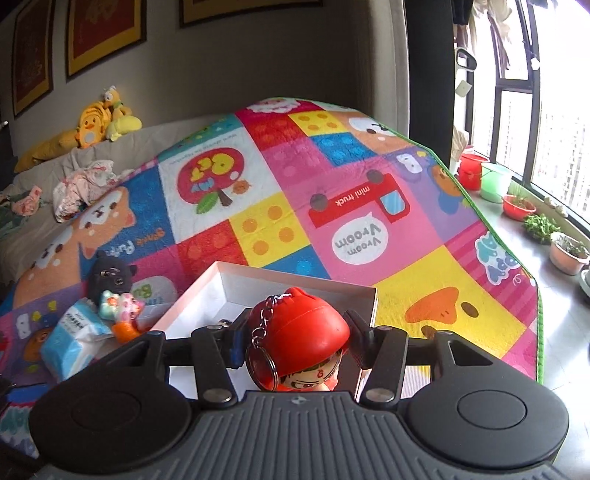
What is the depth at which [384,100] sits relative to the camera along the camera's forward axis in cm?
58.0

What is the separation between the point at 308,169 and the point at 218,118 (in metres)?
0.81

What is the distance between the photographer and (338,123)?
0.53 metres

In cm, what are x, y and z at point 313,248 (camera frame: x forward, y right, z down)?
(40.7, 2.1, 0.0)

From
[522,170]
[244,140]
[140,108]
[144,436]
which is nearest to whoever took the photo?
[144,436]

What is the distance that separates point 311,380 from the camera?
10.5cm

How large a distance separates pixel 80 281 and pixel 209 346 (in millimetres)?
441

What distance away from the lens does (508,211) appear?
1.72 metres

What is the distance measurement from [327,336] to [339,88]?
3.957 ft

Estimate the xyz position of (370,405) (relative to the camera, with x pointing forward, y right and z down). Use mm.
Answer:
(55, 16, 36)

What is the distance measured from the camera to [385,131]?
21.24 inches

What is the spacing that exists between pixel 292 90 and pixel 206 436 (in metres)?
1.27

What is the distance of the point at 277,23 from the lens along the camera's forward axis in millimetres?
927

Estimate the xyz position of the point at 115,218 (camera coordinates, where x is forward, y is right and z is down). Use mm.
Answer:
(422, -335, -55)

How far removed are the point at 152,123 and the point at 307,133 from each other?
3.541 ft

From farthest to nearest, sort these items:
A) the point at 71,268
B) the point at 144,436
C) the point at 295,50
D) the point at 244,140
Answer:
the point at 295,50, the point at 244,140, the point at 71,268, the point at 144,436

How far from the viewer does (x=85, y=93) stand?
1.08m

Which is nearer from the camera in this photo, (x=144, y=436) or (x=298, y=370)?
(x=144, y=436)

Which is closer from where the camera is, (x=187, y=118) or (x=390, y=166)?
(x=390, y=166)

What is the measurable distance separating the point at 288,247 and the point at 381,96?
1.502 ft

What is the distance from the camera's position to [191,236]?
1.374ft

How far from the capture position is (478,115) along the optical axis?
8.291 ft

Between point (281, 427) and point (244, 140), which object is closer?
point (281, 427)
